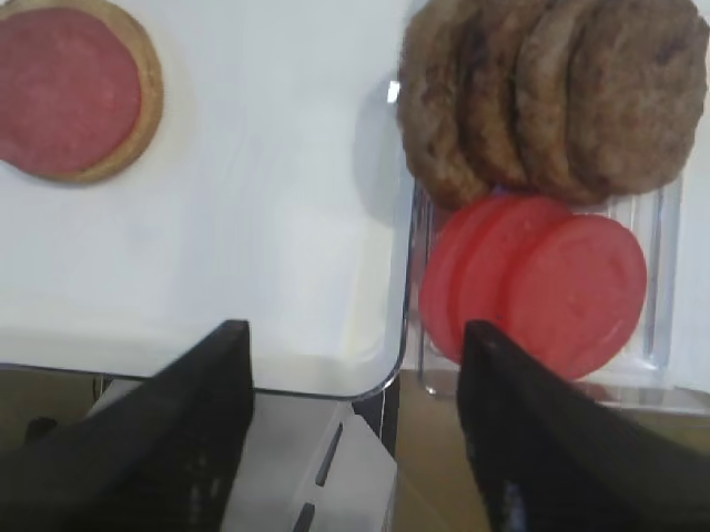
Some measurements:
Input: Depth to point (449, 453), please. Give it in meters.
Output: 1.15 m.
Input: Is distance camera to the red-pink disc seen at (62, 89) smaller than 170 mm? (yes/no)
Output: no
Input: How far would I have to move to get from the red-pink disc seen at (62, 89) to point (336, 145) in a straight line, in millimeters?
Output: About 135 mm apart.
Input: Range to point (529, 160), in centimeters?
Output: The depth is 22 cm.
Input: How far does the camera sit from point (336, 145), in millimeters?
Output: Maybe 279 mm.
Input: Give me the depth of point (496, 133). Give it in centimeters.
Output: About 21 cm from the camera.
